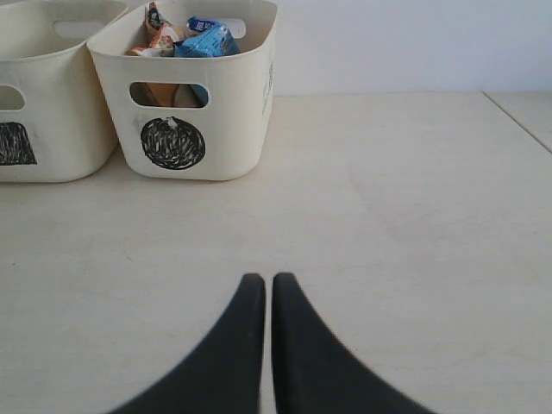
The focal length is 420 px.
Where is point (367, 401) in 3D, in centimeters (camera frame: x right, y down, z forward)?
(1.4, 3.1, 6.2)

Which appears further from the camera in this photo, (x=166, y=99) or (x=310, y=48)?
(x=310, y=48)

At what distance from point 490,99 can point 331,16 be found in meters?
0.28

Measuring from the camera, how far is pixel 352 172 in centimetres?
49.2

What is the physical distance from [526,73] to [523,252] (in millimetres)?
403

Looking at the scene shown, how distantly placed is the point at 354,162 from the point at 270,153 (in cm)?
10.3

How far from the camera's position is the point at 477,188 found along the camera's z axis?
18.18 inches

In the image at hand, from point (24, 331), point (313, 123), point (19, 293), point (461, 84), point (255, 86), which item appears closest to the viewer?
point (24, 331)

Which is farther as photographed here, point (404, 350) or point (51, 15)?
point (51, 15)

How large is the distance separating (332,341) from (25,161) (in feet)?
1.54

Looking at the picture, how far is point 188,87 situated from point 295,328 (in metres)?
0.39

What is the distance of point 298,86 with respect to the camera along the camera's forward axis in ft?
2.19

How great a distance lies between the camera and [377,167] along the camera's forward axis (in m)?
0.50

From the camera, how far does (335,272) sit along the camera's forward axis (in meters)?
0.36

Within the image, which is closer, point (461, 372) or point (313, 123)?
point (461, 372)

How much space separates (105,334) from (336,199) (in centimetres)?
25.1

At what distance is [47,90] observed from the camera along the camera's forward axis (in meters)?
0.41

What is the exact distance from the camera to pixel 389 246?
15.30 inches

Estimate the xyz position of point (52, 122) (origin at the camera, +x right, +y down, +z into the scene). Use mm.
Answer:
(-223, -65, 429)

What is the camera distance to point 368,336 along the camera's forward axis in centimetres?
31.1

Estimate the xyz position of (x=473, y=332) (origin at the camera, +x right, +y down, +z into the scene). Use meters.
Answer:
(0.145, 0.105, 0.313)

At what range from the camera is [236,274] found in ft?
1.19

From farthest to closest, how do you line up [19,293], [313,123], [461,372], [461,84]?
[461,84]
[313,123]
[19,293]
[461,372]
